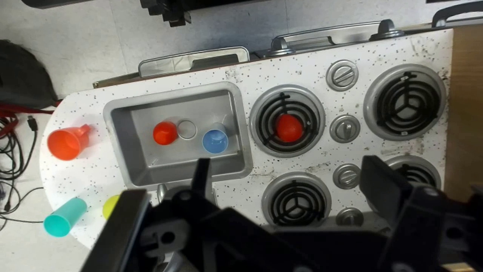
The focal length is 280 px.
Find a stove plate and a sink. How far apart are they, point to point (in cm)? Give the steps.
Stove plate: pixel (260, 109), depth ≈ 47.5 cm
Sink: pixel (242, 125), depth ≈ 49.4 cm
Gap across the image ≈ 4.1 cm
Depth gap = 49.4 − 47.5 = 1.9 cm
Total distance = √(gap across the image² + depth gap²) = √(4.1² + 1.9²) = 4.5 cm
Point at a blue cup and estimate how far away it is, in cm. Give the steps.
Position in the image: (215, 140)
Edges: (202, 138), (227, 138)
Apparent size = 227 − 202 = 25 px
Real size ≈ 4.6 cm
Distance = focal length × real size ÷ apparent size = 280 × 4.6 ÷ 25 = 51.5 cm
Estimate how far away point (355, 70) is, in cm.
45.5
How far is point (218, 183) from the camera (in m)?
0.530
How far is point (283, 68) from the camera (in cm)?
46.6
